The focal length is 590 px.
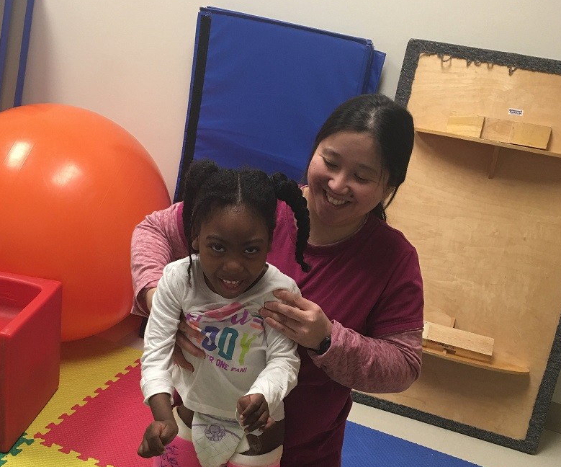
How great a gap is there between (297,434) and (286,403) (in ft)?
0.25

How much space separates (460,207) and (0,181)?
1.77 meters

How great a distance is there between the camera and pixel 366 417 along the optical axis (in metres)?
2.45

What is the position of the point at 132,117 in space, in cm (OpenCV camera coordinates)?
(-72, -56, 282)

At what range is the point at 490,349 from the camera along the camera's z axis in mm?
2399

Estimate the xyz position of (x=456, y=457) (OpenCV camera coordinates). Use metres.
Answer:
(0.67, 0.85, 2.28)

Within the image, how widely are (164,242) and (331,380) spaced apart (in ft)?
1.64

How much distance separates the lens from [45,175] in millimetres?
2096

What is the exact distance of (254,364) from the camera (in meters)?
1.13

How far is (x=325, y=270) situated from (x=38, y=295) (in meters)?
1.14

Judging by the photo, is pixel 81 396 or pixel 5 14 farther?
pixel 5 14

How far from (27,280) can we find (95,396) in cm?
50

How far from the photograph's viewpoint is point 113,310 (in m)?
2.29

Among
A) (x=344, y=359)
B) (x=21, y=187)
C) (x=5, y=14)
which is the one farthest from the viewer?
(x=5, y=14)

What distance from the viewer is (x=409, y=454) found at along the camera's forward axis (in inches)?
88.0

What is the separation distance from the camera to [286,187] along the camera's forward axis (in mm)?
1101

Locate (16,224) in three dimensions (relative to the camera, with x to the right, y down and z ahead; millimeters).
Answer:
(-915, -31, 2026)

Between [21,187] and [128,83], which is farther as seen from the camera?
[128,83]

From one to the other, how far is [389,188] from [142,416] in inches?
52.1

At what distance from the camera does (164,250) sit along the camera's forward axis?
1367mm

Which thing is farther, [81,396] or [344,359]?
[81,396]

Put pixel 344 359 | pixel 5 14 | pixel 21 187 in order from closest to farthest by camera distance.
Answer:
pixel 344 359 → pixel 21 187 → pixel 5 14

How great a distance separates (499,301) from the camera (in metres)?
2.44
